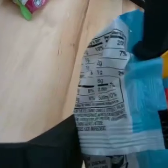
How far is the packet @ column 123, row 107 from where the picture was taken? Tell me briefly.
The packet @ column 123, row 107 sits about 63 millimetres away.
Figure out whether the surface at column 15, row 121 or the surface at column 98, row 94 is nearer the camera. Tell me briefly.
The surface at column 98, row 94 is nearer.
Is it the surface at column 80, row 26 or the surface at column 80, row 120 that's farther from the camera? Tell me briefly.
The surface at column 80, row 26 is the more distant one.
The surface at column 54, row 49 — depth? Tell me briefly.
Roughly 268 millimetres from the viewpoint.
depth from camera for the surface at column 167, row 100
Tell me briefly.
It's about 59 millimetres away.
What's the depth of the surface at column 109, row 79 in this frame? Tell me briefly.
Roughly 67 millimetres.
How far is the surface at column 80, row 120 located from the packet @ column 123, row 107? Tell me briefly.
Somewhere around 22 millimetres.
